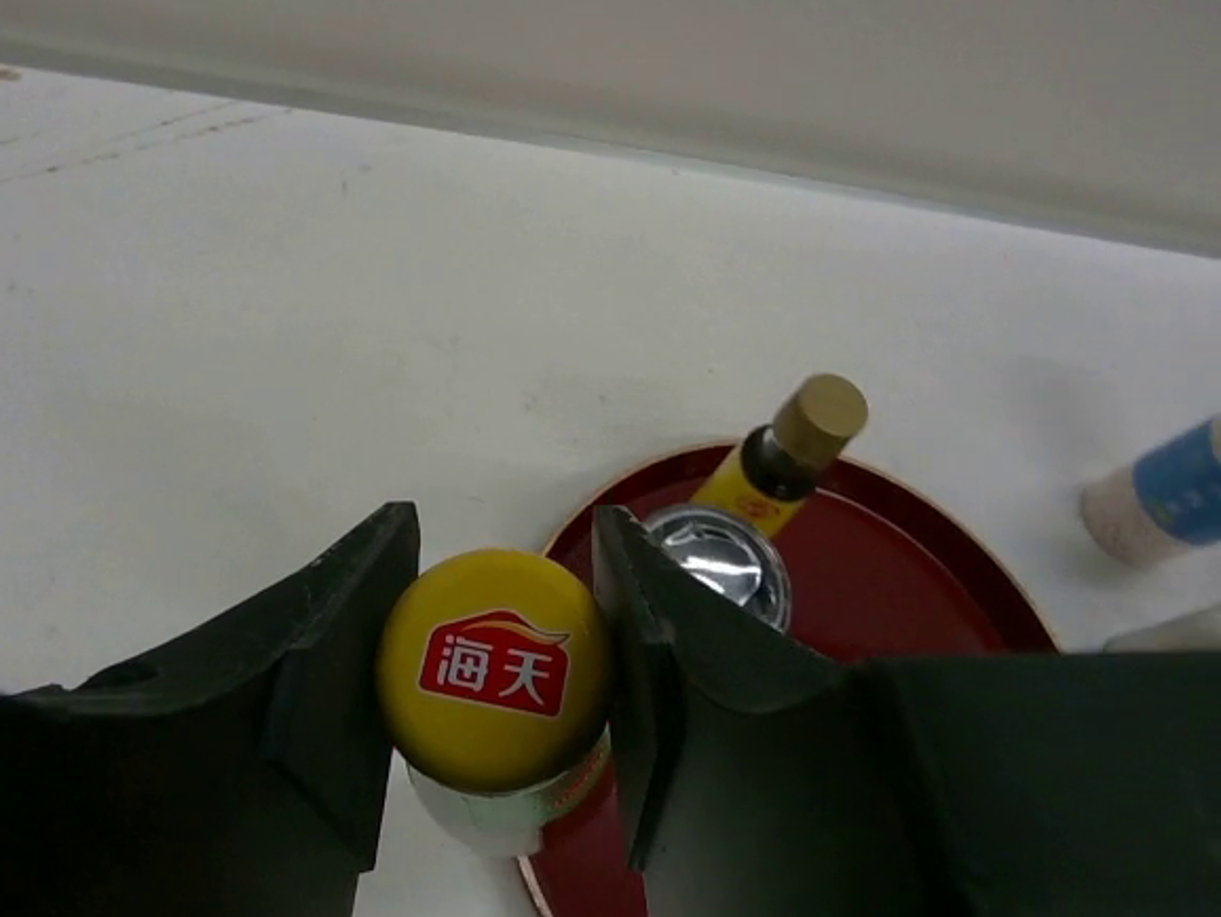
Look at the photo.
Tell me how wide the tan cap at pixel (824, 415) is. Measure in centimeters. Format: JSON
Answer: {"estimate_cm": 3.5}
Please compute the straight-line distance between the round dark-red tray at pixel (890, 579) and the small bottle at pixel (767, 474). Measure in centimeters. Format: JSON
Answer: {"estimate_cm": 16.1}
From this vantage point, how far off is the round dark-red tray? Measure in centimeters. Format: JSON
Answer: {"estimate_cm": 45.2}
